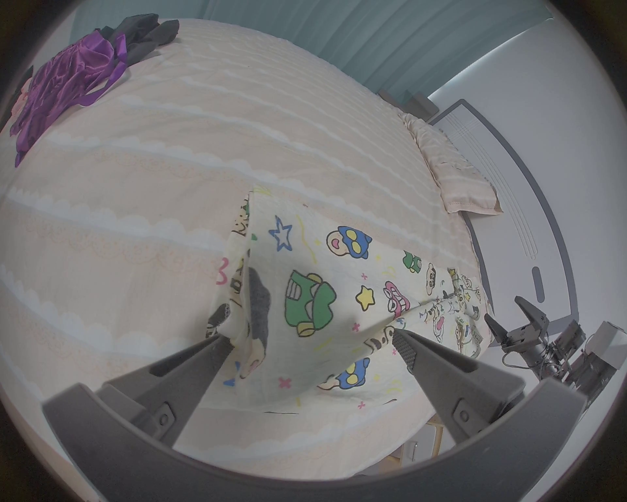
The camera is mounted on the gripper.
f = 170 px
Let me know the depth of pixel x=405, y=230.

26.2 cm.

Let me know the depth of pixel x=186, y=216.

10.6 cm.

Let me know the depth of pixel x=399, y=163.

38.0 cm.

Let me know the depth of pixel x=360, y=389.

12.4 cm.

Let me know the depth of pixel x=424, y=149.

60.8 cm.

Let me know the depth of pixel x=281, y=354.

9.9 cm.

